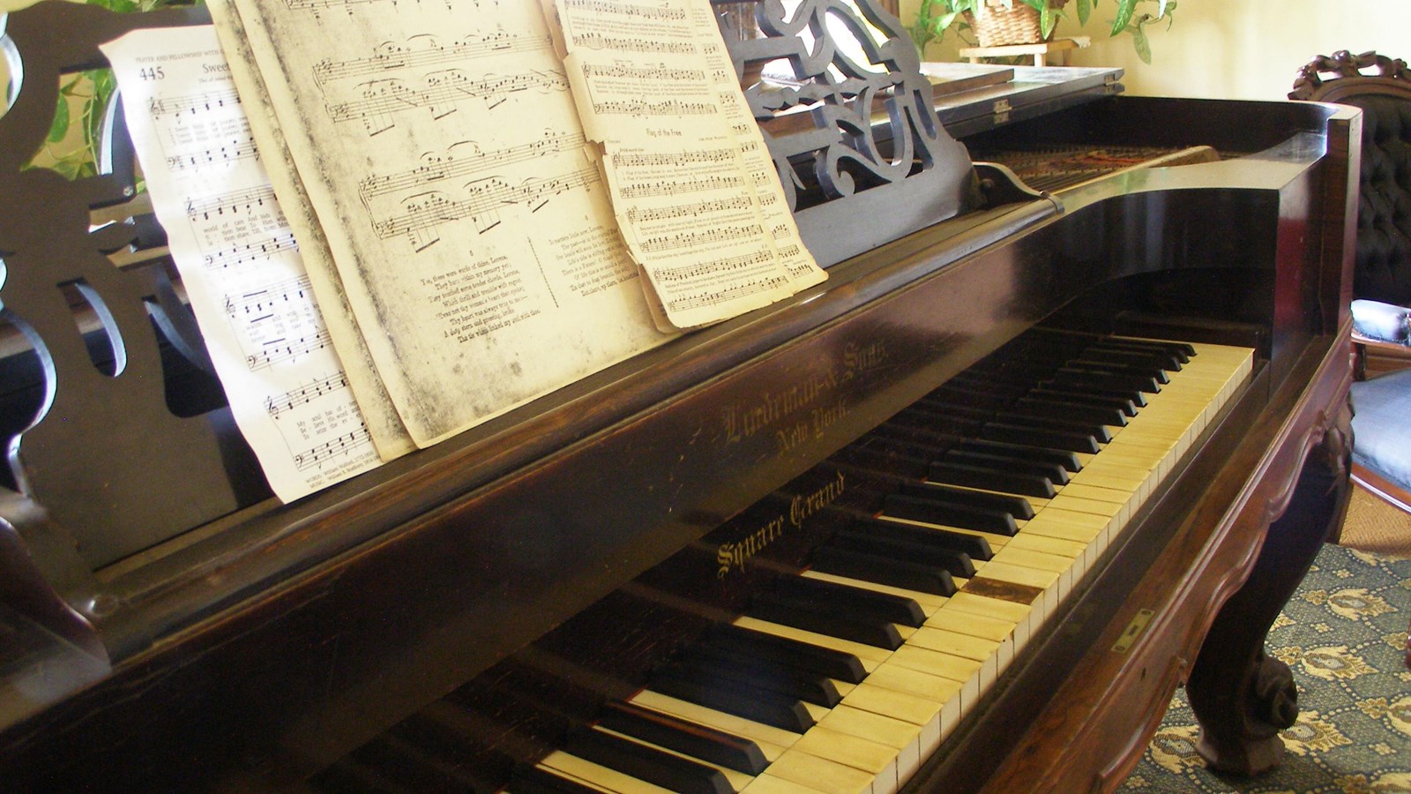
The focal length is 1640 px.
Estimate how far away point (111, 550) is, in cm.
65.1
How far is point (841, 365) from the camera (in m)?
0.934
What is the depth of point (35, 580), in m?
0.619
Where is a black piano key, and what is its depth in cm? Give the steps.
Position in the image: (684, 737)
Opposite edges: (603, 711), (768, 763)
Size in pixels = sqrt((768 - 603)**2 + (763 - 711)**2) = 173 px
Physical size ~ 8.5 cm
Distance from the camera = focal length * physical size / size in pixels = 1640 * 8.5 / 173 = 80.6 cm
